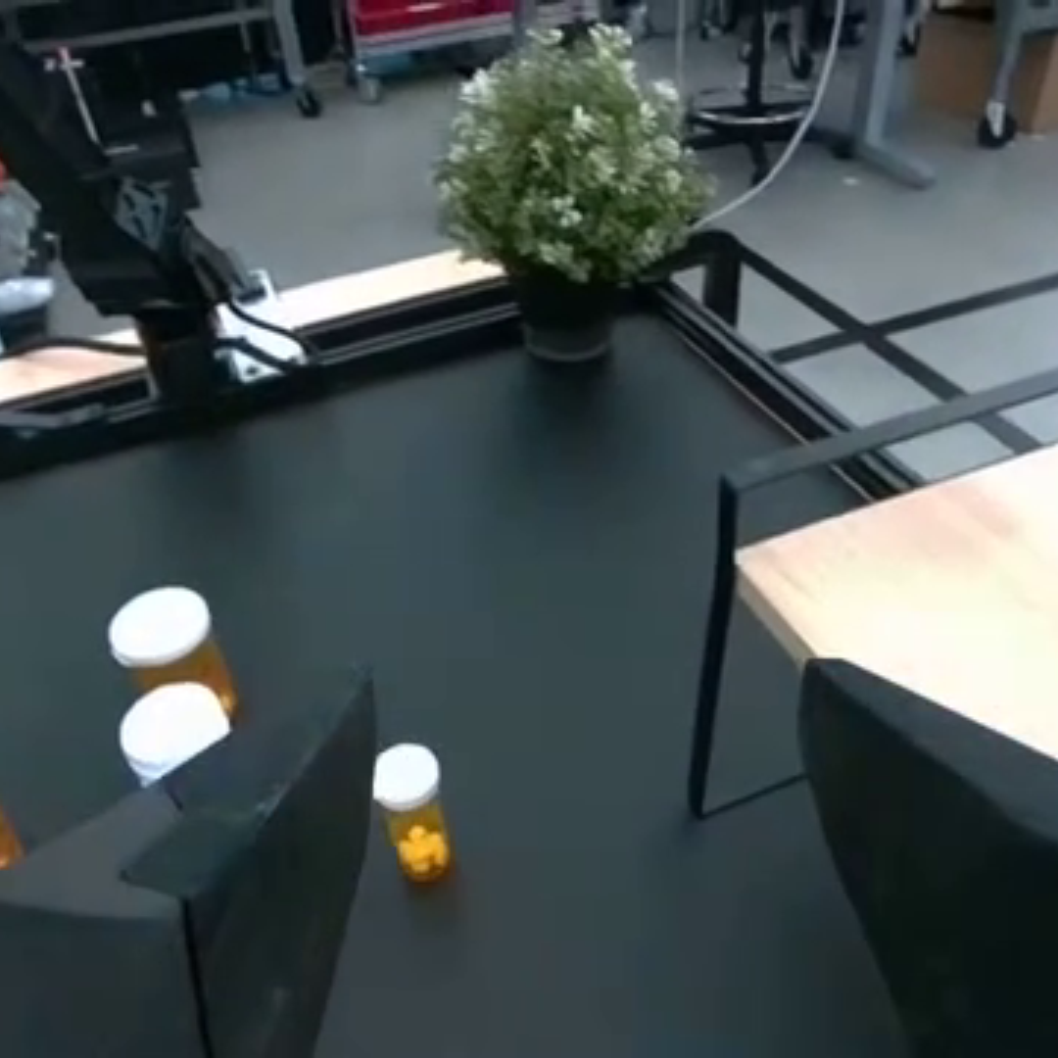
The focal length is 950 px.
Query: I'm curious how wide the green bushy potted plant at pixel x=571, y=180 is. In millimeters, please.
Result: 153 millimeters
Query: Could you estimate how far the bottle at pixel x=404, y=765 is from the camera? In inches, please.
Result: 14.6 inches
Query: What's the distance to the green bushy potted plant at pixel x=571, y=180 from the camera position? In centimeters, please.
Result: 57.2 centimeters
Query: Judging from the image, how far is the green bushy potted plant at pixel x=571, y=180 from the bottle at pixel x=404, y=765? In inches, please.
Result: 14.7 inches
